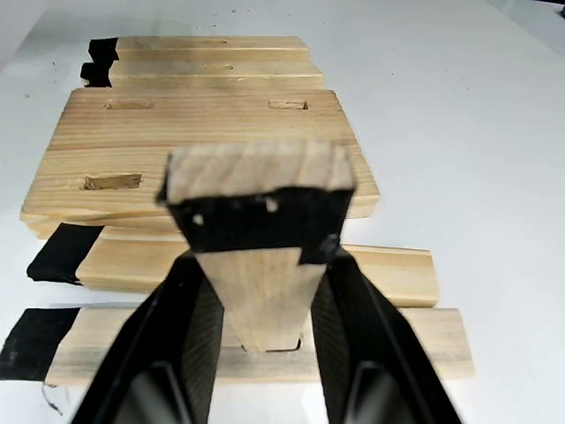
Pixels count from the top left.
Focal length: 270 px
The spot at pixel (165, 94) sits 9.3 inches from the camera.
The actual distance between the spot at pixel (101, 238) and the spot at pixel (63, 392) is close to 3.1 inches.
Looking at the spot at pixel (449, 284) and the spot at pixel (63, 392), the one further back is the spot at pixel (449, 284).
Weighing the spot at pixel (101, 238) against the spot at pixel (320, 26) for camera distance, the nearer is the spot at pixel (101, 238).
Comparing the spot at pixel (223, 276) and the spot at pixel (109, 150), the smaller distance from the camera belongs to the spot at pixel (223, 276).
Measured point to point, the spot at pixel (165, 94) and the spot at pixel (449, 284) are 10.6 inches apart.
